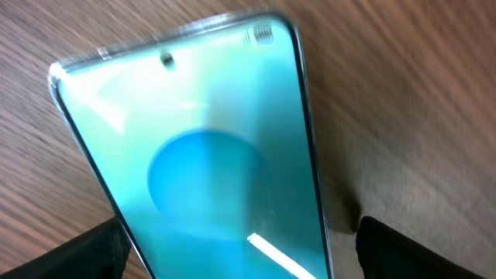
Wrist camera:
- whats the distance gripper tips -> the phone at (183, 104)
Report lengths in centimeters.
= 5.2
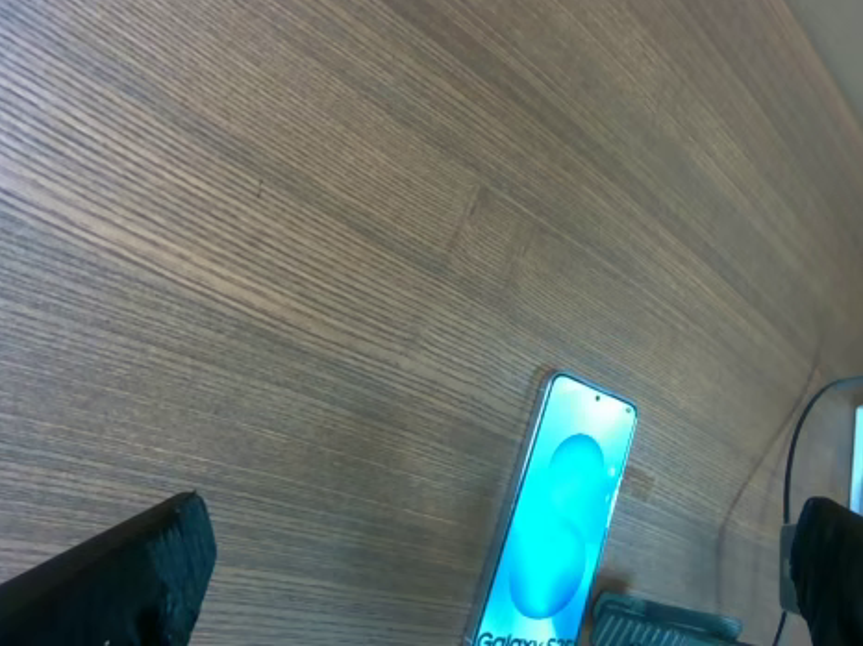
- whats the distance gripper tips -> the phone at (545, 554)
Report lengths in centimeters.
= 22.5
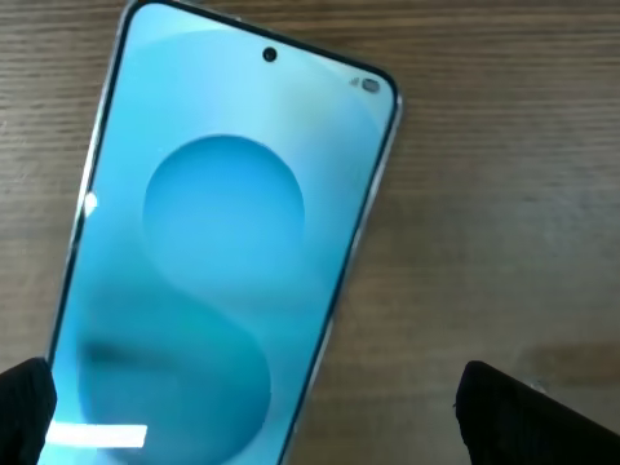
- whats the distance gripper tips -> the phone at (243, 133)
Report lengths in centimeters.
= 5.9
